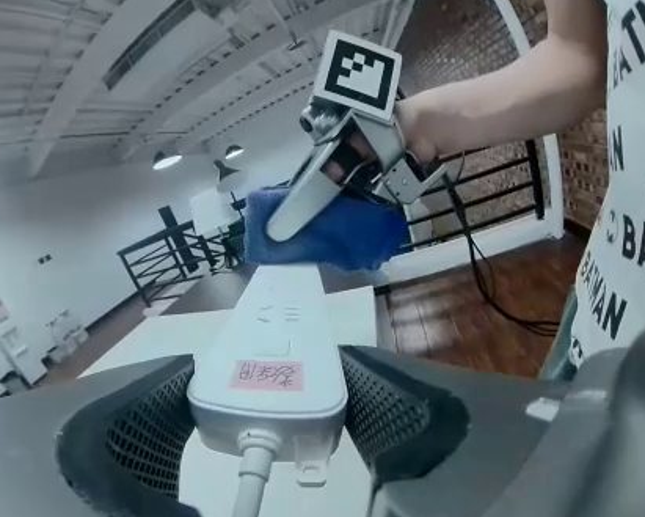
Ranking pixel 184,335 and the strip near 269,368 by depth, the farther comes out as pixel 184,335.
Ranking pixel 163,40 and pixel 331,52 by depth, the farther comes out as pixel 163,40.
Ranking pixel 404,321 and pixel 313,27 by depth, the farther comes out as pixel 313,27.
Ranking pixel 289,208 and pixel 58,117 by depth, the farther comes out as pixel 58,117.
